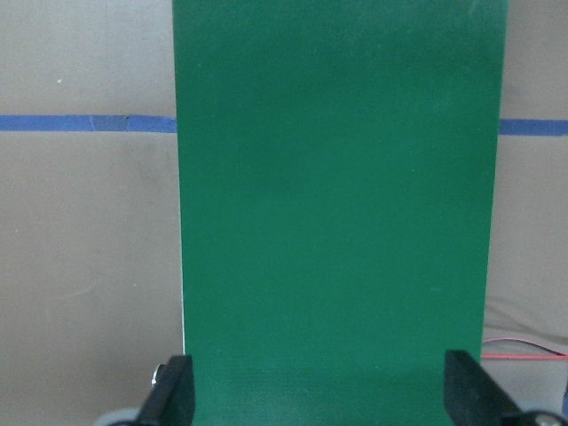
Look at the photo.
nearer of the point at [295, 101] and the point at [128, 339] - the point at [295, 101]
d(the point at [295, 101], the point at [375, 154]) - 4.5 cm
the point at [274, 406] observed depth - 21.3 cm
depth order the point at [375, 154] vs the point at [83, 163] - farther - the point at [83, 163]
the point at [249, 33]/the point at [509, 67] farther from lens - the point at [509, 67]
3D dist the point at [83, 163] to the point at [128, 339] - 12.2 cm
